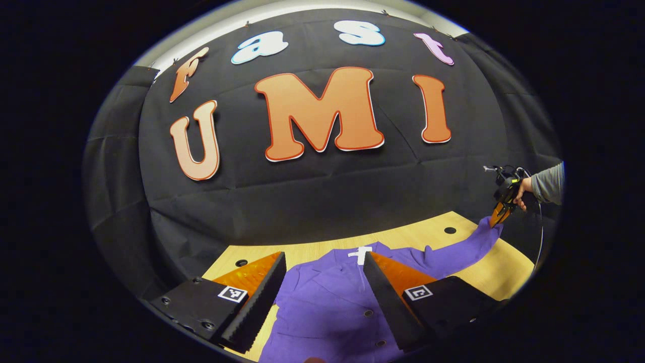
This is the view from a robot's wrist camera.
Say the depth of the point at (243,174). Give it in millimetres. Reply in plain English. Its depth is about 535 mm.
does the point at (432,158) sit closer to the lens than the point at (404,278) does
(Y/N) N.
What depth does the camera see the point at (414,226) at? Give it in millimetres. Reply in plain English. I'd say 640 mm.
How far off is the point at (333,86) from whoever took this picture? Give it in millimetres. Reply in plain English. Close to 413 mm.
Less than 360 mm from the camera: is that where the point at (223,250) is? (Y/N) N.
